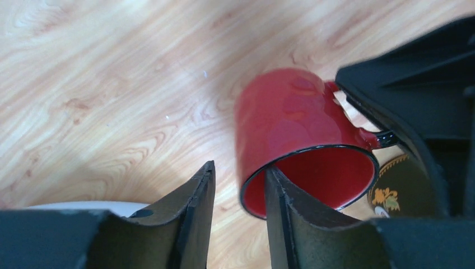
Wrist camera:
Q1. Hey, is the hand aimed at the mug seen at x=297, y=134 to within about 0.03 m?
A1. No.

